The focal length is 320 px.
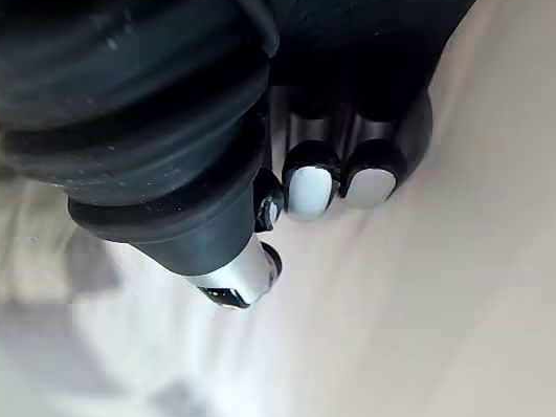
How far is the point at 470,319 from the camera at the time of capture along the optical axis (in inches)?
3.91

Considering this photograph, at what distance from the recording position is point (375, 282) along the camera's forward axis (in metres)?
0.124

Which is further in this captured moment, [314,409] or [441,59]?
[314,409]

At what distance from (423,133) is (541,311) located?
0.201ft

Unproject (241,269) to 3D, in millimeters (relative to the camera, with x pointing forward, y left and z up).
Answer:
(79, 9, -16)

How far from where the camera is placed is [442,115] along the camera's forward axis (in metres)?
0.103

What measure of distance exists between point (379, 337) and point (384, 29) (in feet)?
0.347

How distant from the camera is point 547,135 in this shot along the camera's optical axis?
3.31 inches

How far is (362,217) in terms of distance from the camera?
0.415ft

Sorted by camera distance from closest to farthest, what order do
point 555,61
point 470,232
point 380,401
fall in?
1. point 555,61
2. point 470,232
3. point 380,401

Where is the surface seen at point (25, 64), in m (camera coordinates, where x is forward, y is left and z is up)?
(0.044, 0.036, 0.020)

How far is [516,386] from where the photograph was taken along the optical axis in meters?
0.090

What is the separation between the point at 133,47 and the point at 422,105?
0.293ft

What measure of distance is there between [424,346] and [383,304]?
0.064 ft

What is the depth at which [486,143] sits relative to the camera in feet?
0.311

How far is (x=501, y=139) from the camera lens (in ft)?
0.301

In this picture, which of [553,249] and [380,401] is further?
[380,401]

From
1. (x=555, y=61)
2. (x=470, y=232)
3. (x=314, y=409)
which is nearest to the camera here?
(x=555, y=61)

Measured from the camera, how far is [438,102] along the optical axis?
103mm

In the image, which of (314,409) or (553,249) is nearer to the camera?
(553,249)

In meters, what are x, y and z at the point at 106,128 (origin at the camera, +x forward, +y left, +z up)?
(0.049, 0.027, 0.012)

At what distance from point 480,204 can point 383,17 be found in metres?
0.060
